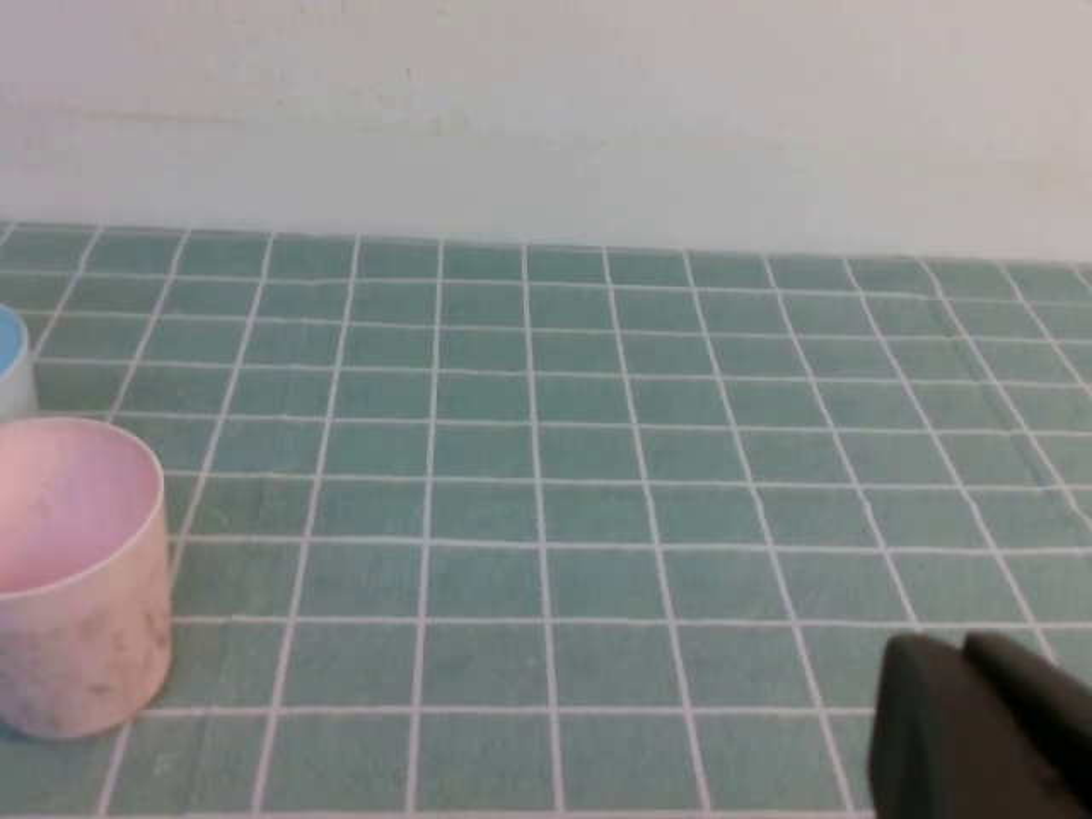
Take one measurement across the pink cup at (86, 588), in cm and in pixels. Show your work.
True size ≈ 9.5 cm
Edge pixels: (86, 420), (86, 734)
Apparent size = 734 - 420 = 314 px
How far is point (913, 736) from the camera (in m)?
0.097
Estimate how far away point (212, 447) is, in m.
0.419
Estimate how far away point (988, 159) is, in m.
0.555
